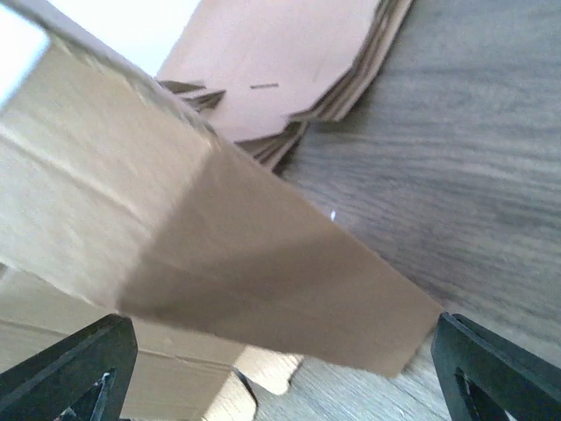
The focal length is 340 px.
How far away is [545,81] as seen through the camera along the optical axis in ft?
0.702

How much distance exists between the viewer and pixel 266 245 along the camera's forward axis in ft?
0.323

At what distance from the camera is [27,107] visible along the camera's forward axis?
6.7 centimetres

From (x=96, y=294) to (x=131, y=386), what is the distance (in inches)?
6.90

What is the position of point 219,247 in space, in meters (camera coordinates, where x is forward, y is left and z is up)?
(0.090, 0.016, -0.010)

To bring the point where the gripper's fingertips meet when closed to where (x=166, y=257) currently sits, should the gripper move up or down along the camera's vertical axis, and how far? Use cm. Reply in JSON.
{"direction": "up", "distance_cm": 2.3}

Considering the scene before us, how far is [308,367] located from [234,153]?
203mm

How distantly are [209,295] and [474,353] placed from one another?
67 mm

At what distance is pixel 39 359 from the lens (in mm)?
66

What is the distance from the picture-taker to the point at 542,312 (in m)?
0.169

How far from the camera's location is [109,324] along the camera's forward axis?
0.276ft

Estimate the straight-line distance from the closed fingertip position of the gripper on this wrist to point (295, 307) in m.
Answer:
0.024

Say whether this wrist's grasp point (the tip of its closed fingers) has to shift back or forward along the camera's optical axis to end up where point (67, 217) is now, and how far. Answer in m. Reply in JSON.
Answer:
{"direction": "back", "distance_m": 0.021}

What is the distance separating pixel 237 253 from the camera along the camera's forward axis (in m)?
0.094

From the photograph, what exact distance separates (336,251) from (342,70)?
0.241m

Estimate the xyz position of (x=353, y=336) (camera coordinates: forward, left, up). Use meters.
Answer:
(0.150, -0.033, -0.055)

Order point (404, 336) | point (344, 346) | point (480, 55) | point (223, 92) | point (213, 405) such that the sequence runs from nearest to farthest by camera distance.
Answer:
point (344, 346)
point (404, 336)
point (480, 55)
point (213, 405)
point (223, 92)

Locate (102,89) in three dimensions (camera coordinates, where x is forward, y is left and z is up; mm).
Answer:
(69, 36, 25)

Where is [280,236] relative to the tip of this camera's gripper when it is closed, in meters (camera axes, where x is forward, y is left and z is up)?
(0.005, 0.001, 0.027)

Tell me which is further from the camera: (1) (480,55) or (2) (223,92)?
(2) (223,92)

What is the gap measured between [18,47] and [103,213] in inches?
1.39

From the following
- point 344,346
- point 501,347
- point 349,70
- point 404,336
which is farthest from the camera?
point 349,70

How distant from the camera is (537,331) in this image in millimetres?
167

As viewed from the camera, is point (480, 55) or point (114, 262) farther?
point (480, 55)

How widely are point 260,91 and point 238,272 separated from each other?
1.194 feet

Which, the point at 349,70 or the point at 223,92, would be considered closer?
the point at 349,70

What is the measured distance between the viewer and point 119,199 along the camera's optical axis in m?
0.075
